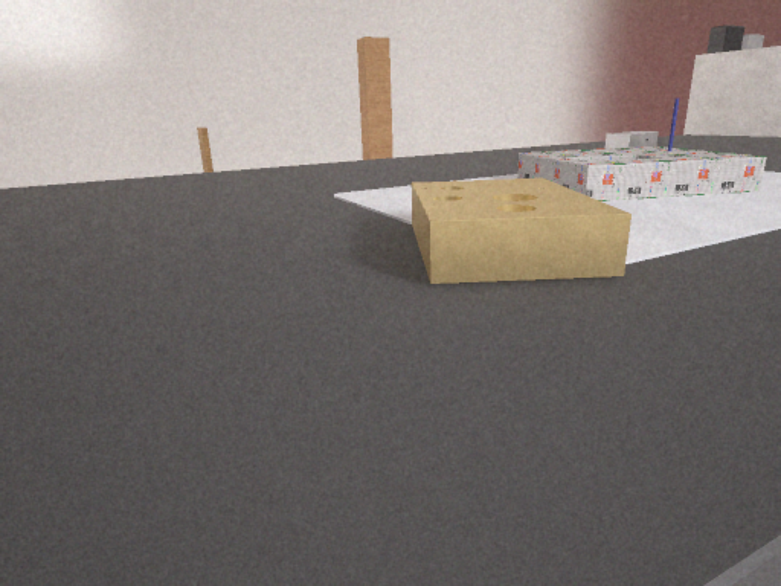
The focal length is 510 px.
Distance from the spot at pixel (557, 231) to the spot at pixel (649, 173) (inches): 12.2 inches
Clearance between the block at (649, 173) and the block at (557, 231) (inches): 4.2 inches
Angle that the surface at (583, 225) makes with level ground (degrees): 90°
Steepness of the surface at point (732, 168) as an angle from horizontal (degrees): 90°
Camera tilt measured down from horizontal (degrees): 20°
